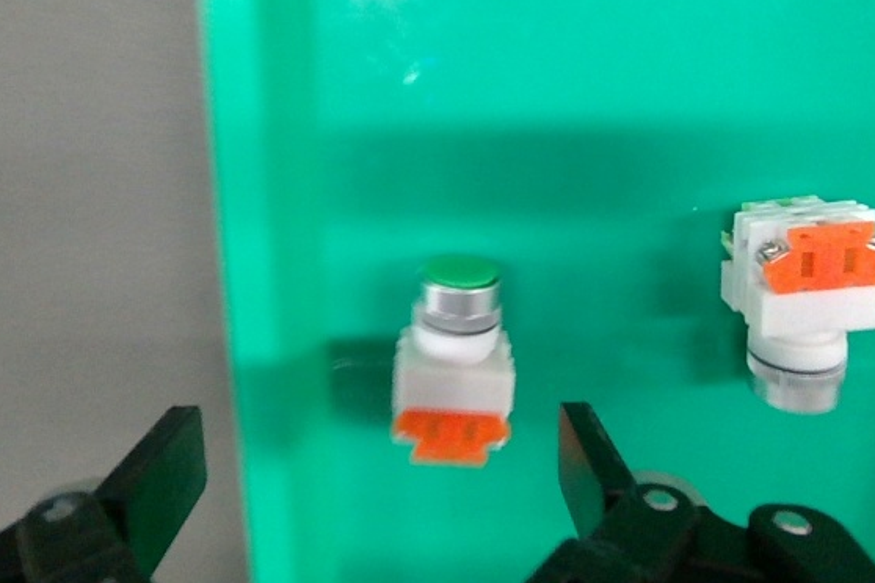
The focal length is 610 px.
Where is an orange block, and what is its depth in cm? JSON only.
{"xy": [833, 256], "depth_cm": 17.2}
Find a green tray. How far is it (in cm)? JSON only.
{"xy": [537, 52], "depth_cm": 18.5}
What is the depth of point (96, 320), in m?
0.21
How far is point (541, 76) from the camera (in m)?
0.19
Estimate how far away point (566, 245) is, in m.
0.20
